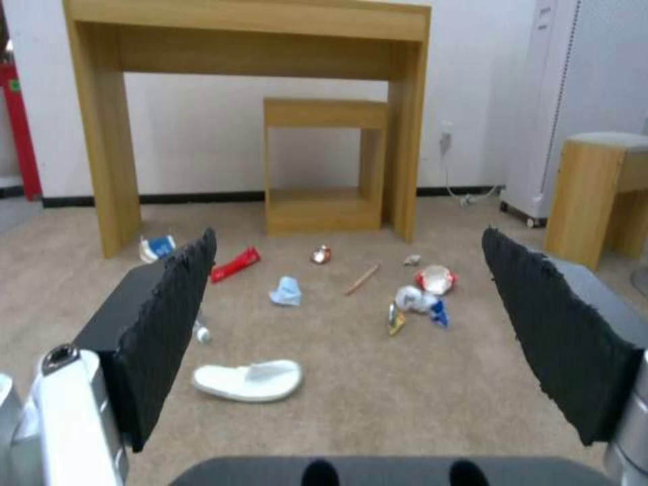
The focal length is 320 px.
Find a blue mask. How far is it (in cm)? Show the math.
Position in the image: (286, 291)
Edges: (272, 291), (300, 291)
Size in pixels = 300 - 272 = 28 px
Physical size ≈ 10.1 cm
Depth = focal length · physical size / size in pixels = 320 · 10.1 / 28 = 115.4 cm
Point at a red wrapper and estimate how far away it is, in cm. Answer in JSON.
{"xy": [235, 264], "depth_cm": 125.6}
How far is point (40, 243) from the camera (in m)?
1.44
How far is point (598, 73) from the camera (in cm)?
157.4
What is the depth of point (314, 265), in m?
1.33
